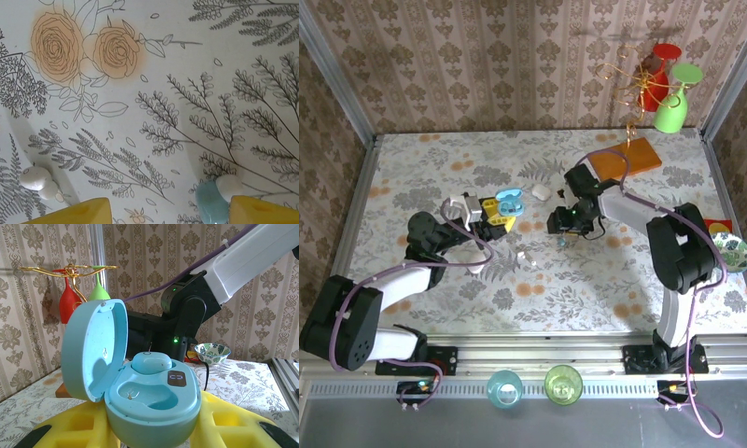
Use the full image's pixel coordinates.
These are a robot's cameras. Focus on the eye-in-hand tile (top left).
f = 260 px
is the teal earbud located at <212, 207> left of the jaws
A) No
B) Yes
A
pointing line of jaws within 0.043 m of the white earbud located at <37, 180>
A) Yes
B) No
B
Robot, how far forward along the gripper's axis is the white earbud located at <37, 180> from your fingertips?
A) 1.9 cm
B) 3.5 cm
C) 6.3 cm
C
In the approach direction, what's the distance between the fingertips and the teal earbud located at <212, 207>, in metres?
0.017 m
